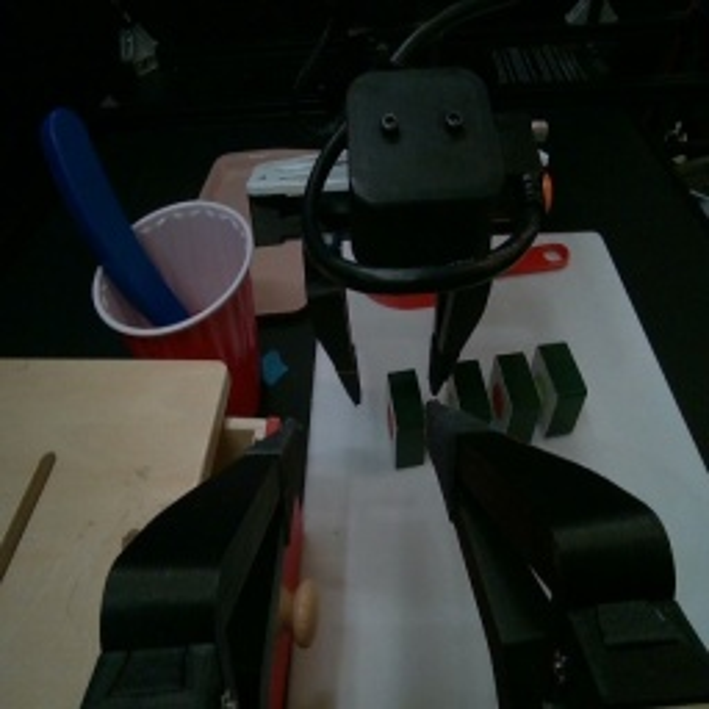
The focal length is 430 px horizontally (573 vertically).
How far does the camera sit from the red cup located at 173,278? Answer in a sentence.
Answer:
That's 30.5 cm.
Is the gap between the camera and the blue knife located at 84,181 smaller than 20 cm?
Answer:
No
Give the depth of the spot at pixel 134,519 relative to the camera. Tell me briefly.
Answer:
Depth: 17.0 cm.
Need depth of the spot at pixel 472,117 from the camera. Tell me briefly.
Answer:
Maybe 16.4 cm.
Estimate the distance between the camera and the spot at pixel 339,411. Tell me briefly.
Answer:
31.8 cm from the camera.
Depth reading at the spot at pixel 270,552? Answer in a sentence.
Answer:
That's 11.4 cm.
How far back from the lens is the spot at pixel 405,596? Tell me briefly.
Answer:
Depth: 24.6 cm.
